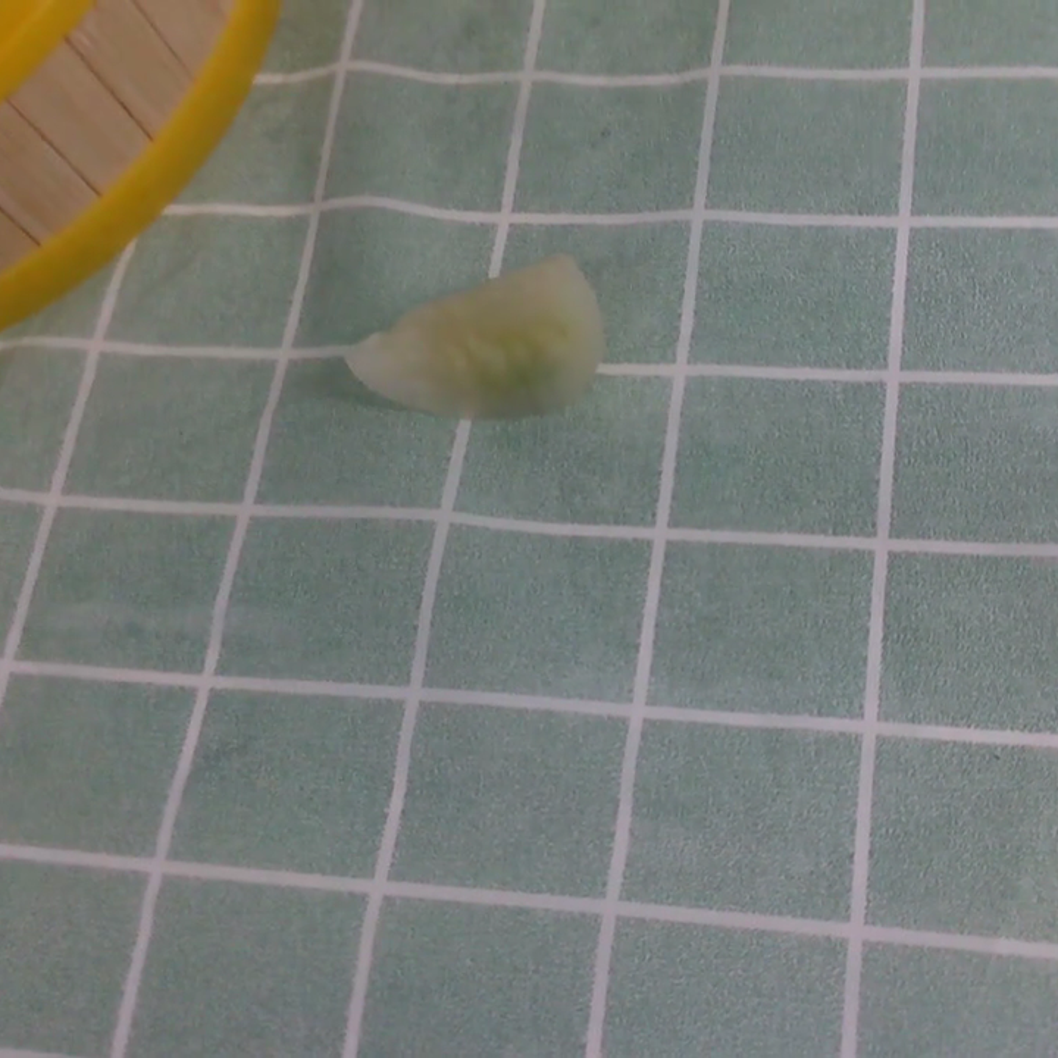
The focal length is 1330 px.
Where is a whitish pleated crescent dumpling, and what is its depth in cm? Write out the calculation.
Pixel: (494, 354)
Edges: (458, 293), (505, 418)
Size in the image = √((505 - 458)² + (418 - 293)²) = 134 px
Real size ≈ 3.0 cm
Distance from the camera = focal length × real size / size in the image = 1330 × 3.0 / 134 = 29.8 cm
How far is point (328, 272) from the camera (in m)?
0.330
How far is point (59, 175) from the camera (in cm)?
31.9
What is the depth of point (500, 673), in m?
0.288
